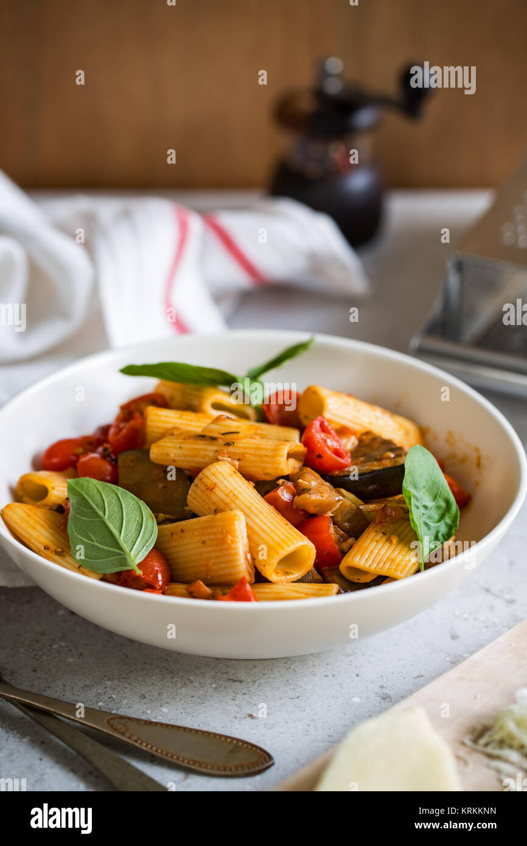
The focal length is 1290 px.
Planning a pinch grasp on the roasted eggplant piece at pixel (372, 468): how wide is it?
Around 0.8 inches, I'd say.
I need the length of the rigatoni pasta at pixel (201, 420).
around 2.1 inches
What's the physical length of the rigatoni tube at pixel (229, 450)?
2.0 inches or so.
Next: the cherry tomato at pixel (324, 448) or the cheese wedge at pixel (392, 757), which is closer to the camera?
The cheese wedge is the nearer one.
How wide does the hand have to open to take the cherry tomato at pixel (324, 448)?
About 0.7 inches across.
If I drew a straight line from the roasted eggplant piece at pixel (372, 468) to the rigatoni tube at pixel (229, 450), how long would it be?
Roughly 1.9 inches.
